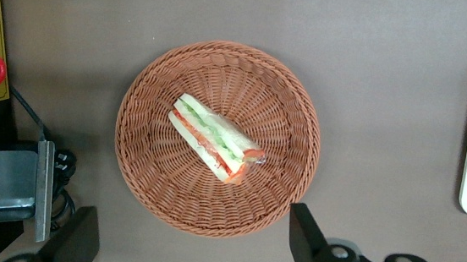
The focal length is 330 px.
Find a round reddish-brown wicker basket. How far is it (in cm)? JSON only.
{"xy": [151, 101], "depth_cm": 49.2}
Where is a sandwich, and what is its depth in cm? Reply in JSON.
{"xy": [215, 138], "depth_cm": 42.4}
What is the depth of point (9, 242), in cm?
51.5
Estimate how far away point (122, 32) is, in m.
0.501
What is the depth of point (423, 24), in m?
0.494
